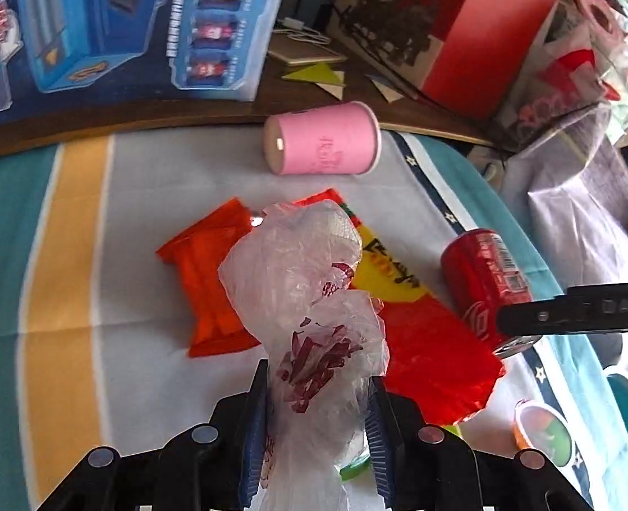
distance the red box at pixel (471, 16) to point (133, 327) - 0.545 meters.
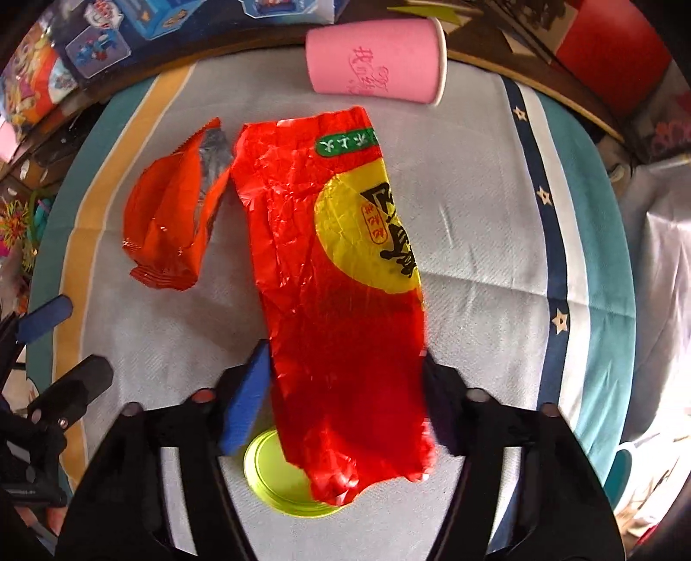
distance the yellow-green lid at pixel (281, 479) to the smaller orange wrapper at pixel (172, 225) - 0.134 meters.
